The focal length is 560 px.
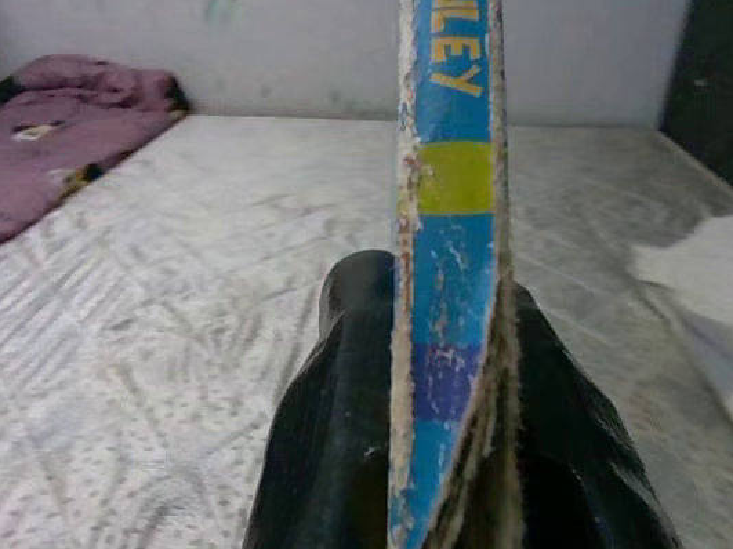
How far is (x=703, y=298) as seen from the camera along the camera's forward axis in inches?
24.60

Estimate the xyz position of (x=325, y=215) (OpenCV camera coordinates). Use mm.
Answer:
(-72, -104, 983)

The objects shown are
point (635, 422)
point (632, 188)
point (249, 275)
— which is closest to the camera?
point (635, 422)

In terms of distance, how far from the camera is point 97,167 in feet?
3.74

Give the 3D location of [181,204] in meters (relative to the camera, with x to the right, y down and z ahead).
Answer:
(-0.333, -0.127, 1.024)

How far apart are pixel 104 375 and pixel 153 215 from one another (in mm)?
413

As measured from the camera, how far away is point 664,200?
1034 millimetres

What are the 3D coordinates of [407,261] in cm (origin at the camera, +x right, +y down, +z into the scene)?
(0.5, -0.2, 6.3)

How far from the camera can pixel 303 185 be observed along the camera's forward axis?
1090 millimetres

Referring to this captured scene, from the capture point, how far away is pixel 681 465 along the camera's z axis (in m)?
0.54

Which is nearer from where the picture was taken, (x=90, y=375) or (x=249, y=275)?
(x=90, y=375)

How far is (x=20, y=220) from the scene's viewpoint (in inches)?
37.63

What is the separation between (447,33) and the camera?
69mm

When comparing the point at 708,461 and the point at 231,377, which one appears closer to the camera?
the point at 708,461

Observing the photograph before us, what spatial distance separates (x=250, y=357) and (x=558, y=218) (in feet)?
1.96

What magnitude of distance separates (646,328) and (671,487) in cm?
25.2

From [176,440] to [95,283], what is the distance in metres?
0.35

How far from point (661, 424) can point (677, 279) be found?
196mm

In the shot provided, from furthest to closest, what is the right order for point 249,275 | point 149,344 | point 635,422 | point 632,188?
point 632,188 > point 249,275 > point 149,344 > point 635,422

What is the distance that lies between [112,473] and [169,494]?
0.208 feet

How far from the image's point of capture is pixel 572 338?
704mm

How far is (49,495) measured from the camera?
51.9cm

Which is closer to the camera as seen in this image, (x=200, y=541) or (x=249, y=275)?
(x=200, y=541)
